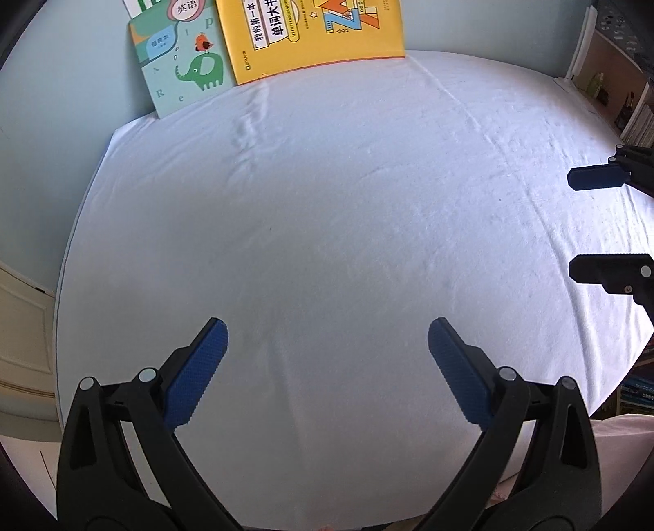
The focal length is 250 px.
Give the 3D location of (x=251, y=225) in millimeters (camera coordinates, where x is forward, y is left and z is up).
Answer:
(231, 74, 29)

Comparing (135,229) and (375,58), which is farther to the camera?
(375,58)

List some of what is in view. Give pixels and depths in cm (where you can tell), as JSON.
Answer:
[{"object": "white cloth", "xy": [348, 204], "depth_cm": 22.9}, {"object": "yellow book", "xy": [310, 32]}, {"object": "green elephant book", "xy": [184, 65], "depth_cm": 30.8}]

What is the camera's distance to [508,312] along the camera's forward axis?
172 mm

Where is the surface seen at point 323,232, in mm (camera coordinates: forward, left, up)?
(219, 5, 20)

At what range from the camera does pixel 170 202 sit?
260 millimetres

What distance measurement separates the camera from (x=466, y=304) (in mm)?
180

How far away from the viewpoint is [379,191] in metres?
0.23

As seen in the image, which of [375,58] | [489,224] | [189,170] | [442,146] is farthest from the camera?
[375,58]

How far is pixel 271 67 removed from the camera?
351 millimetres

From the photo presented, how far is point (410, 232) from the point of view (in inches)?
8.33

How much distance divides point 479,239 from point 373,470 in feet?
0.70

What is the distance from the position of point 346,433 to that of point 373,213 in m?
0.18

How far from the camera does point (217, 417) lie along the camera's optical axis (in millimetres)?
161

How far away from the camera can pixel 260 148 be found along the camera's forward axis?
0.903 ft

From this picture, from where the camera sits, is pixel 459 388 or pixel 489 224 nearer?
pixel 459 388

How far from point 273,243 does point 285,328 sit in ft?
0.25

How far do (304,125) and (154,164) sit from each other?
0.778 feet
